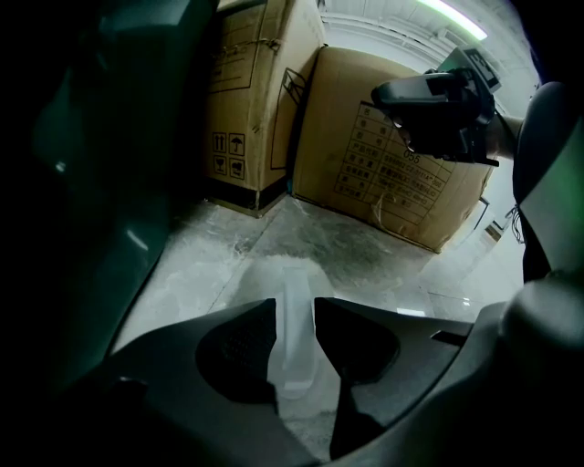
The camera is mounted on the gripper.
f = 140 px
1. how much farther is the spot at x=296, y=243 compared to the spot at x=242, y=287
Looks like 9.3 cm.
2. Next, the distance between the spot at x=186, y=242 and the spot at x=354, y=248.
approx 36.2 cm
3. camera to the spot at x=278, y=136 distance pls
Looks like 26.7 cm.
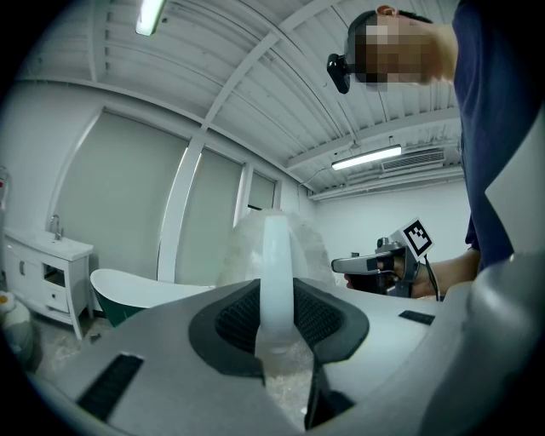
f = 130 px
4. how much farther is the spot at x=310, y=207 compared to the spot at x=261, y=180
Looks like 90.9 cm.
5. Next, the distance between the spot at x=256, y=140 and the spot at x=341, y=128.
approx 134.0 cm
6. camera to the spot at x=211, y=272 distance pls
Looks like 168.4 cm.
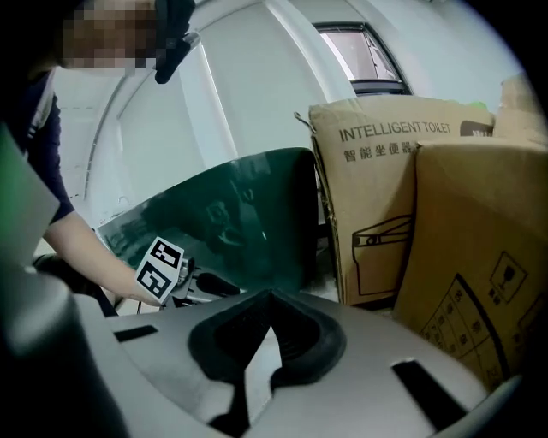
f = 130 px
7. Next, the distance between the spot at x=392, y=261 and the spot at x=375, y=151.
approx 23.8 cm
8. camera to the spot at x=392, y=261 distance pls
Looks like 22.7 cm.
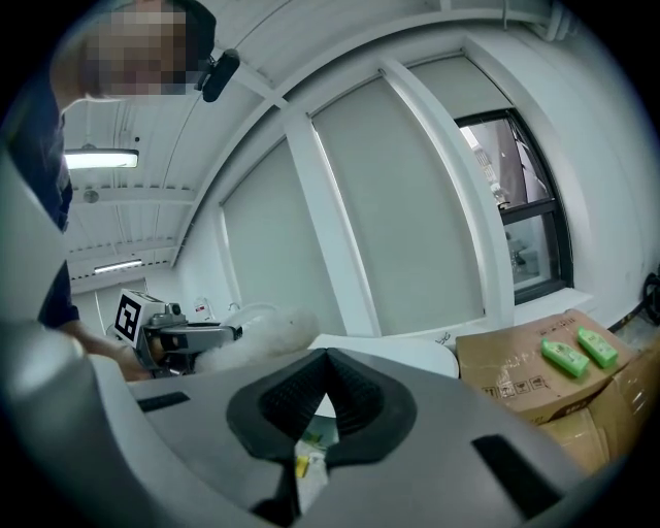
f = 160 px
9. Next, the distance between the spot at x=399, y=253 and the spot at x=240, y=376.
approx 106.9 cm
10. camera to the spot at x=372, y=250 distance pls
Looks like 107.2 cm.
